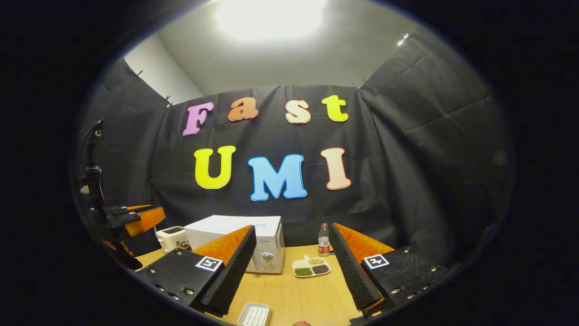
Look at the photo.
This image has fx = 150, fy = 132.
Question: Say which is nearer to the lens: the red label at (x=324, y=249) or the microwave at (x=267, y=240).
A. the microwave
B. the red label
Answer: A

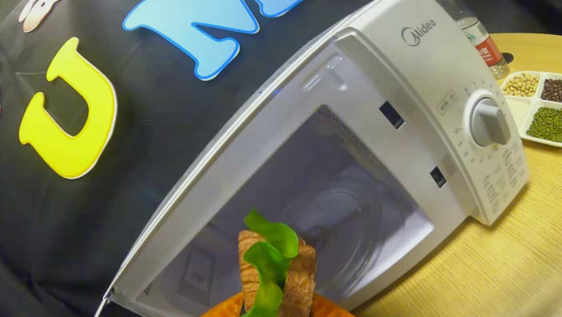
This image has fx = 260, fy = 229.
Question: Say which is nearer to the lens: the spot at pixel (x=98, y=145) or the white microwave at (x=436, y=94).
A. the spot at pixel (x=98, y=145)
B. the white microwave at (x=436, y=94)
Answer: B

